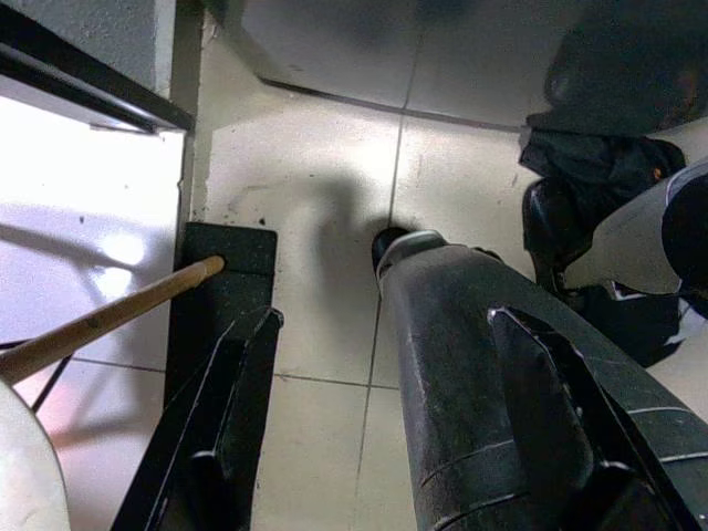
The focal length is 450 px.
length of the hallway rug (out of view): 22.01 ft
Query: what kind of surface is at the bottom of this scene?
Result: a pale tiled floor
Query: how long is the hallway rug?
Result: the hallway rug is 22.01 ft long.
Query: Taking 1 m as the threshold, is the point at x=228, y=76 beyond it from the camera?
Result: No.
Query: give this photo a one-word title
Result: downward
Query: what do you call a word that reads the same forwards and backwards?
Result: a palindrome
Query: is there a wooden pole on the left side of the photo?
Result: yes, there's a wooden pole on the left.
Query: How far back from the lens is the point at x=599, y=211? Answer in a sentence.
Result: It's roughly 0.573 m from the lens.
